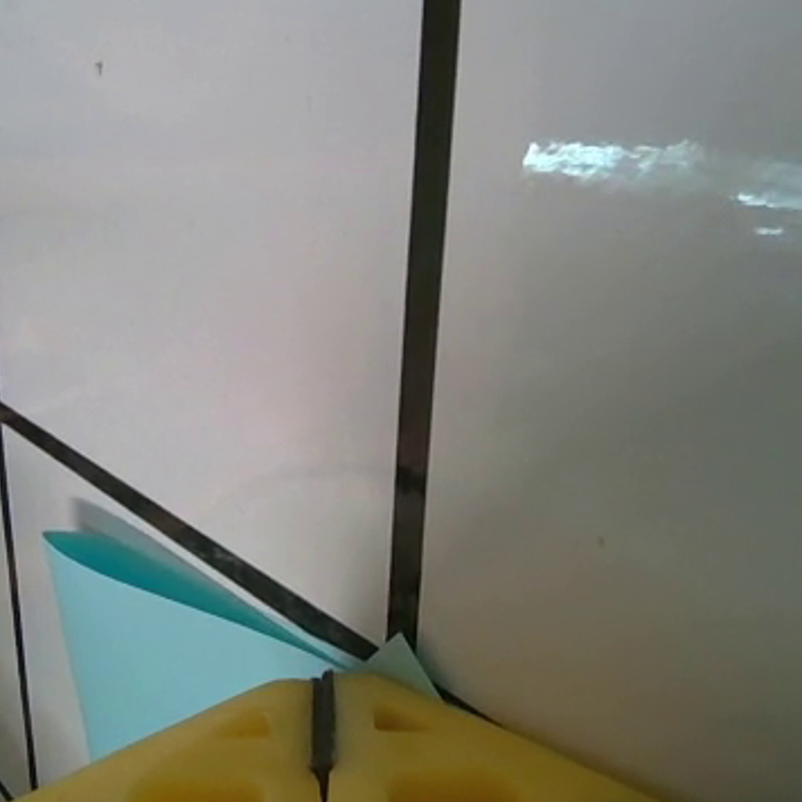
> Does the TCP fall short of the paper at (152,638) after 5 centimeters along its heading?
no
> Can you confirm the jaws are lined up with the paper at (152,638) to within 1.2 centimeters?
no
